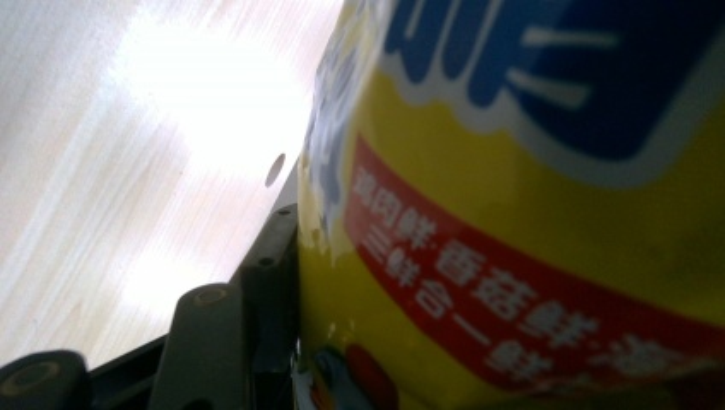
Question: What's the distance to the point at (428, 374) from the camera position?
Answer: The point at (428, 374) sits 58 millimeters from the camera.

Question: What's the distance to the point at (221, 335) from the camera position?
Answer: The point at (221, 335) sits 69 millimeters from the camera.

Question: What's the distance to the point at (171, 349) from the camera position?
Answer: The point at (171, 349) sits 65 millimeters from the camera.

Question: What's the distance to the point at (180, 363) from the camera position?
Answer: The point at (180, 363) sits 62 millimeters from the camera.

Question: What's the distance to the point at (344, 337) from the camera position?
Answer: The point at (344, 337) sits 72 millimeters from the camera.

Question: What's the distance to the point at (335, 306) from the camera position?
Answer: The point at (335, 306) sits 72 millimeters from the camera.

